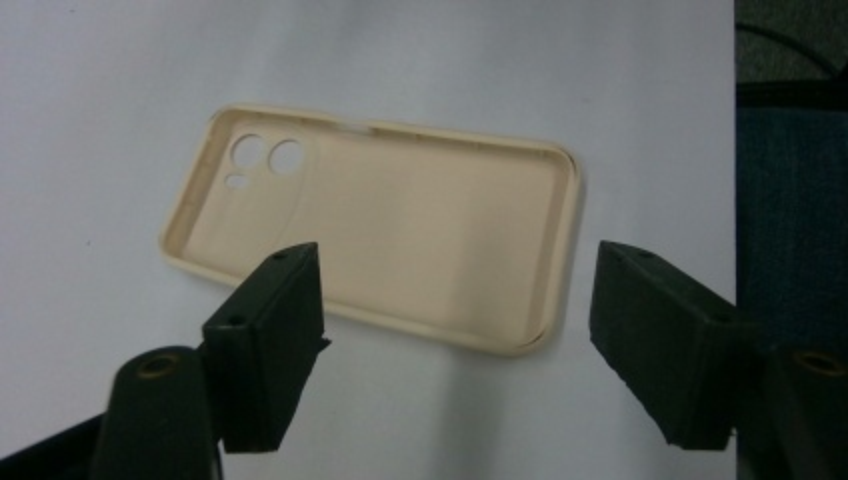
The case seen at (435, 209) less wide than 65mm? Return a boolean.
false

